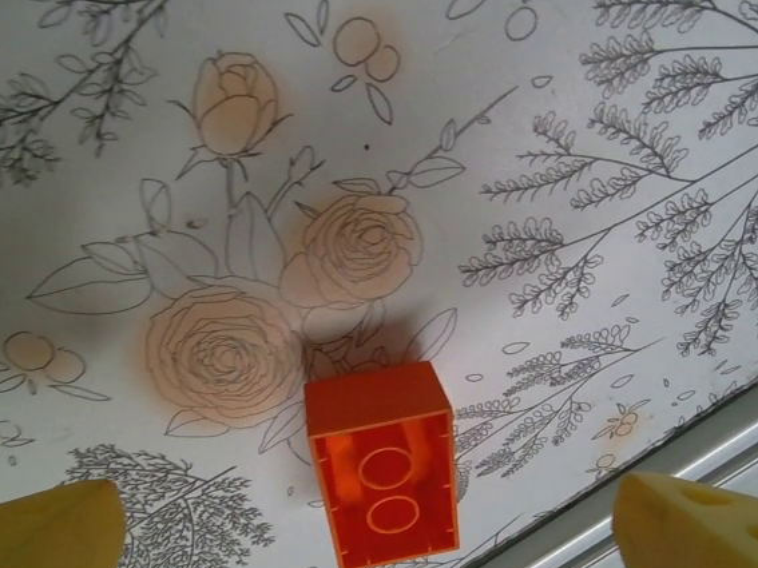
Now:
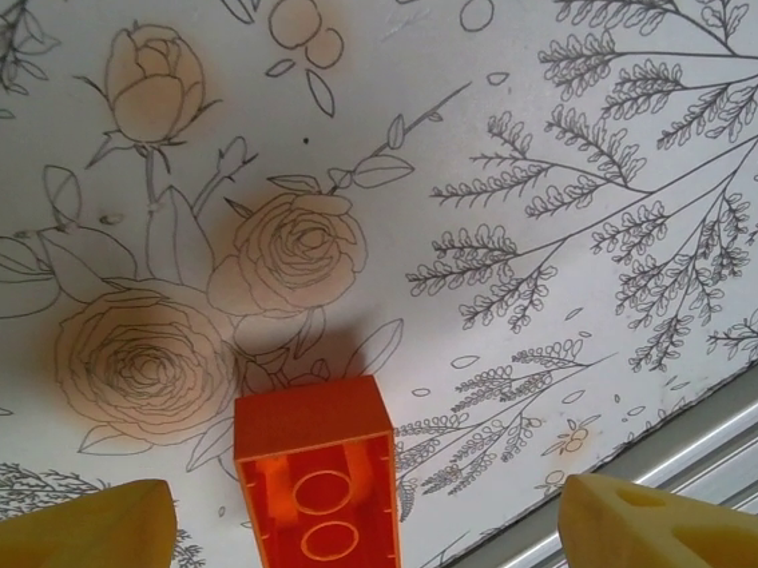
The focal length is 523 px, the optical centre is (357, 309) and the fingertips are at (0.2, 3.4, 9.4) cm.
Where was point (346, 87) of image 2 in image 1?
[403, 97]
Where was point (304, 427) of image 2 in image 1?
[369, 407]
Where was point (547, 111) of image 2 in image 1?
[589, 109]
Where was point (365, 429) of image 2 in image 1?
[425, 409]
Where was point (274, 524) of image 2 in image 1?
[340, 501]
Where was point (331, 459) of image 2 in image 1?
[394, 437]
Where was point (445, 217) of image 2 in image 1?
[495, 211]
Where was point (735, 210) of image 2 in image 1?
out of view
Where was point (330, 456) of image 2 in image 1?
[393, 434]
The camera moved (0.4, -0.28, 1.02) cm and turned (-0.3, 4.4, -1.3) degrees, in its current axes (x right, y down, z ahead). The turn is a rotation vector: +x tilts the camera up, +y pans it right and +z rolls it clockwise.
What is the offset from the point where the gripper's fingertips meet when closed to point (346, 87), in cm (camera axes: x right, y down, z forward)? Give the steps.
Match in image 1: (403, 97)
Lens distortion: small
Corrected for the turn = (403, 97) rotated by (0.3, -4.4, 1.3) degrees = (368, 95)
Shift in x = 368 - 346 = 22 px
Pixels from centre = 368 - 357 = 11 px
Depth = (focal length · move right - pixels from centre · move ahead) / shift = (523 · 0.4 - 11 · 1.02) / 22 = (209.2 - 11.22) / 22 = 197.98 / 22 = 9.0 cm
Right of the camera = (x - centre x) · depth / focal length = (346 - 357) · 9.0 / 523 = -0.2 cm
Down from the camera = (y - centre y) · depth / focal length = (87 - 309) · 9.0 / 523 = -3.8 cm
Offset = (right, down, depth) - fingertips = (-0.2, -3.8, 9.0) - (0.2, 3.4, 9.4) = (-0.4, -7.2, -0.4) cm
Would closing now pinch that exact spot? no
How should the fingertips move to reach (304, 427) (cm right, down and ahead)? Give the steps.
Match in image 1: (369, 407)
Lens distortion: small
Corrected for the turn = (369, 407) rotated by (0.3, -4.4, 1.3) degrees = (327, 404)
Shift in x = 327 - 304 = 23 px
Pixels from centre = 327 - 357 = -30 px
Depth = (focal length · move right - pixels from centre · move ahead) / shift = (523 · 0.4 - (-30) · 1.02) / 23 = (209.2 - (-30.6)) / 23 = 239.8 / 23 = 10.4 cm
Right of the camera = (x - centre x) · depth / focal length = (304 - 357) · 10.4 / 523 = -1.1 cm
Down from the camera = (y - centre y) · depth / focal length = (427 - 309) · 10.4 / 523 = 2.3 cm
Offset = (right, down, depth) - fingertips = (-1.1, 2.3, 10.4) - (0.2, 3.4, 9.4) = (-1.3, -1.1, 1.0) cm
Would closing now pinch that exact spot? maybe
